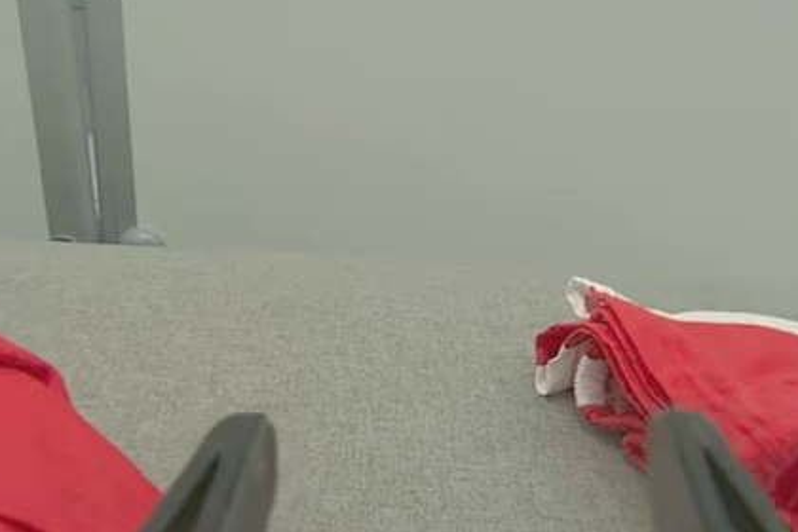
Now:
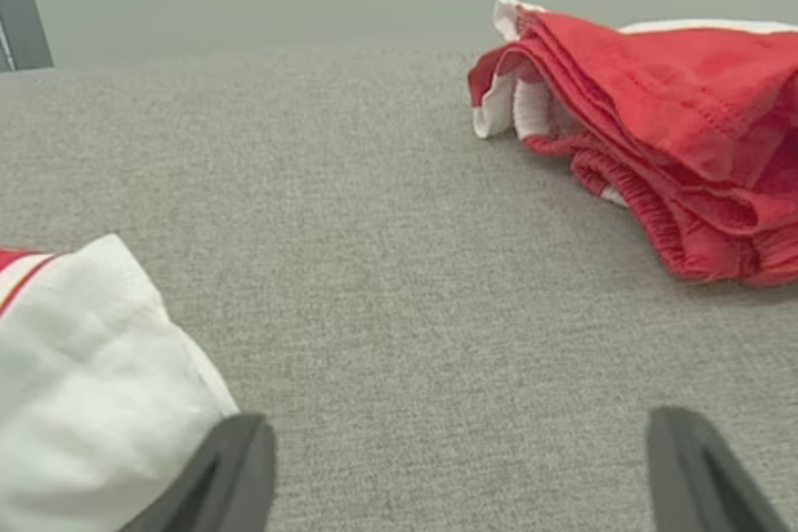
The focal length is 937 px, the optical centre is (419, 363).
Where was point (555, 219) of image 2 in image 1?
[603, 492]
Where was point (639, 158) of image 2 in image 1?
hidden
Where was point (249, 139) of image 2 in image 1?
[328, 363]
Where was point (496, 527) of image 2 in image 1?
out of view
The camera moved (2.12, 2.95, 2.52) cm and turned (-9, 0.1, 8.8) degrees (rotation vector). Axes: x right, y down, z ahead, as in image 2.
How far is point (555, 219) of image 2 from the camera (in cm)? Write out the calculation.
Same point in image 1: (603, 492)
Lens distortion: small
Corrected for the turn = (603, 492) rotated by (9, -0.1, -8.8) degrees = (606, 315)
Parallax in y = 315 − 219 = 96 px
Pixels from centre = 315 − 363 = -48 px
Depth = (focal length × move down − pixels from centre × move ahead) ÷ parallax = (937 × 2.95 − (-48) × 2.52) ÷ 96 = (2764.15 − (-120.96)) ÷ 96 = 2885.11 ÷ 96 = 30.1 cm
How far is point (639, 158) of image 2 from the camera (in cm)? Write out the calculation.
Same point in image 1: hidden, so can't triangulate
Depth by eye ≈ 27.4 cm
